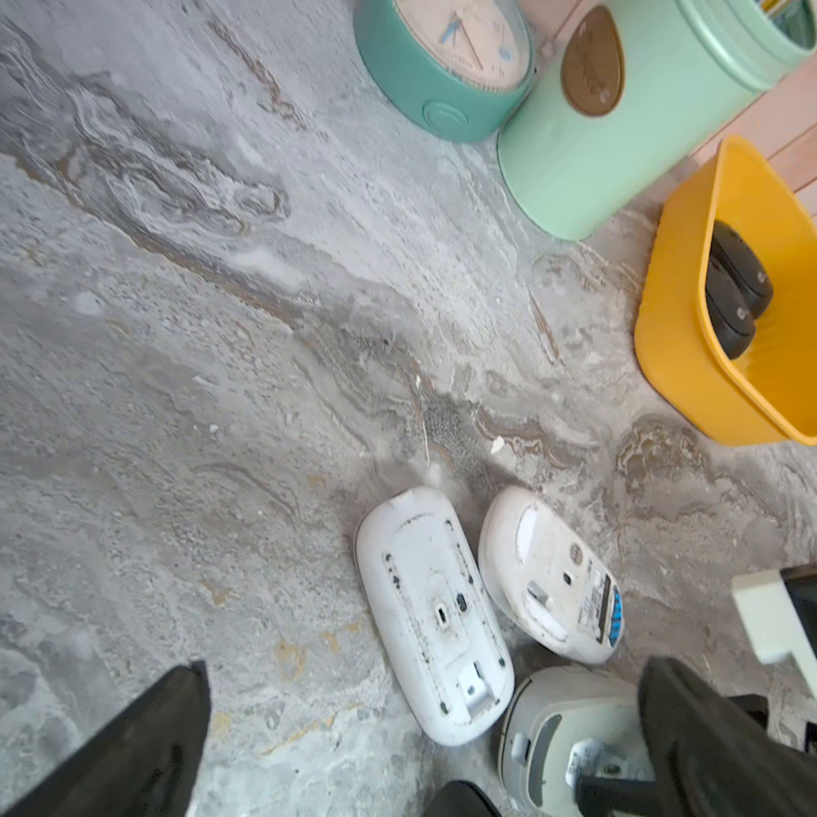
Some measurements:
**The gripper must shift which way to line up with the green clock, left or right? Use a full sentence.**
To grasp the green clock, the jaws have to slide right.

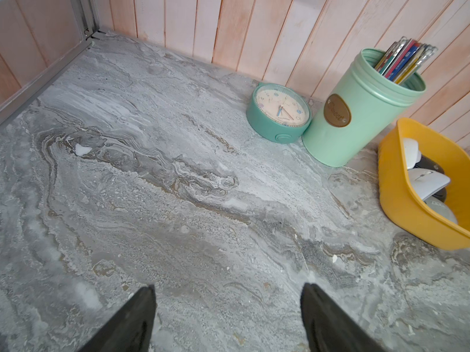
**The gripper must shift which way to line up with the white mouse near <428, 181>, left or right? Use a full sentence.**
To grasp the white mouse near <428, 181>, the jaws have to slide right.

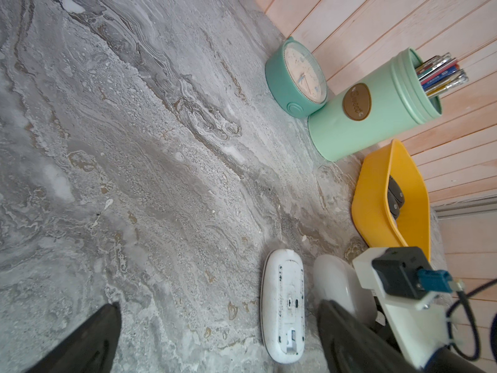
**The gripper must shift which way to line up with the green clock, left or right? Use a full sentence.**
To grasp the green clock, the jaws have to slide right.

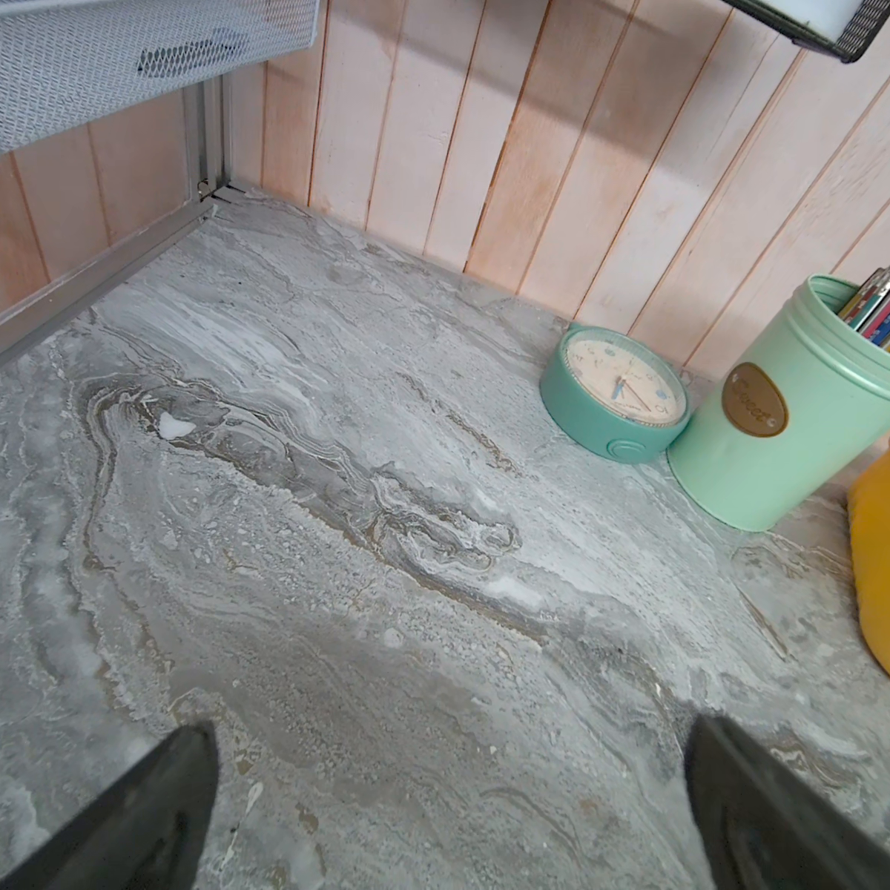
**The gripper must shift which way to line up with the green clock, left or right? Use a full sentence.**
To grasp the green clock, the jaws have to slide right.

